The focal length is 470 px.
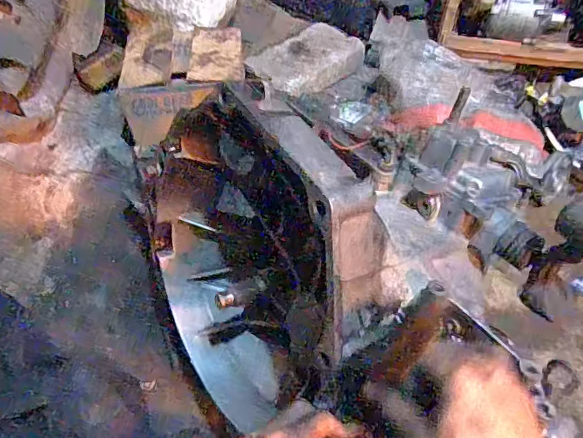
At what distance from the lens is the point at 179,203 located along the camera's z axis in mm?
619

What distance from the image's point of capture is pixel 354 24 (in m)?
1.317

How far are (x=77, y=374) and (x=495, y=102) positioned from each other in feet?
3.205

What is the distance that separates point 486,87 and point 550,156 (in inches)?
8.45

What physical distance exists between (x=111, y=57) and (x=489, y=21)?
885 mm

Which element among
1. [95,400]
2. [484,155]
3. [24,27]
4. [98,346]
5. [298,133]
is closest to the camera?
[298,133]

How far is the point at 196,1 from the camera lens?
3.348 ft

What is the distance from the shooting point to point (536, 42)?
43.25 inches

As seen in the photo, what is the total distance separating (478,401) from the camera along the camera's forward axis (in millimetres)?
273

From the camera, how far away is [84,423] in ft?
2.302

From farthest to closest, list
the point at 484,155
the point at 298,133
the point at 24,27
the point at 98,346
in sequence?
the point at 24,27 > the point at 98,346 > the point at 484,155 > the point at 298,133

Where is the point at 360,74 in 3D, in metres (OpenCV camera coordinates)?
(0.180, -0.374, 1.230)

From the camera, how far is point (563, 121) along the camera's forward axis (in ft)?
3.214

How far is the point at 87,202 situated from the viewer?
3.237ft

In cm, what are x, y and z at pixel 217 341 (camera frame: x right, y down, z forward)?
(-10.1, 16.6, 64.2)

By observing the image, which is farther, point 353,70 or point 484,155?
point 353,70

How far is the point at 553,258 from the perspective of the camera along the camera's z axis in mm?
464

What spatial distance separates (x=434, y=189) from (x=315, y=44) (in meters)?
0.815

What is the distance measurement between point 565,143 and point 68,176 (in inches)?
42.12

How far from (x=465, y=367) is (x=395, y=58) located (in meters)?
0.854

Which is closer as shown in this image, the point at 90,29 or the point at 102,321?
the point at 102,321

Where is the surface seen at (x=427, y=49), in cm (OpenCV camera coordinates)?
(30.3, -37.7, 105.6)

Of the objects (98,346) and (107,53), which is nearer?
(98,346)
